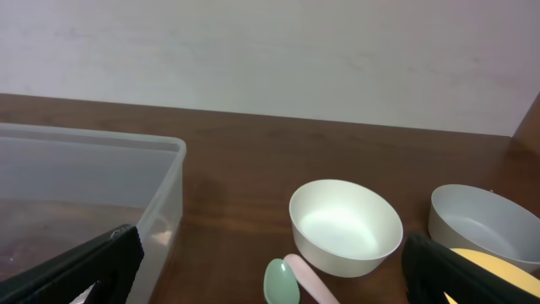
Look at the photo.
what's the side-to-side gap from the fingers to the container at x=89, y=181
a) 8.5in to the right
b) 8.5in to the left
b
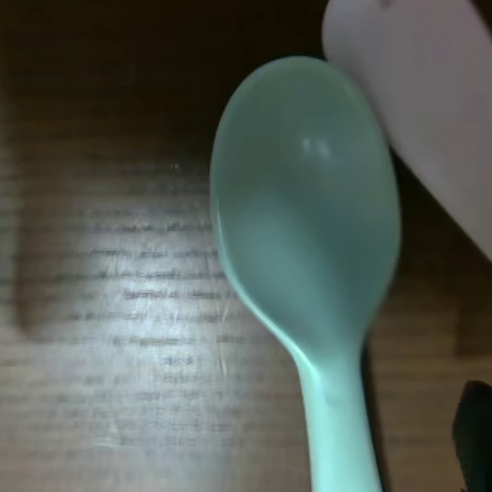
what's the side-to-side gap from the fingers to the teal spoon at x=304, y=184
0.6in to the right
